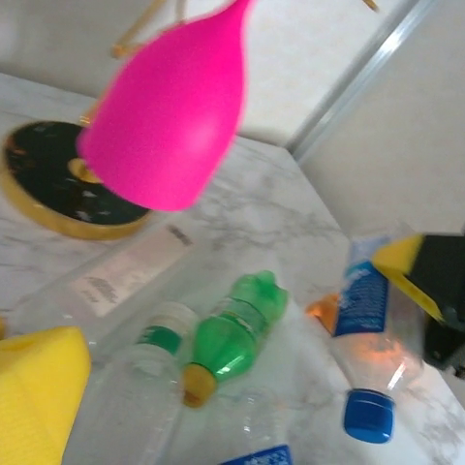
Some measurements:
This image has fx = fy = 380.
Setting something down next to the yellow cap at 201,383 but not between the blue-capped bottle at 375,325 and the yellow cap at 201,383, which side of the yellow cap at 201,383 should it go, right or left? Format: JSON

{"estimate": "left"}

Counting sideways only, which of the blue-capped bottle at 375,325 or the yellow cap at 201,383 sits farther from the left side of the frame? Format: JSON

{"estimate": "the blue-capped bottle"}

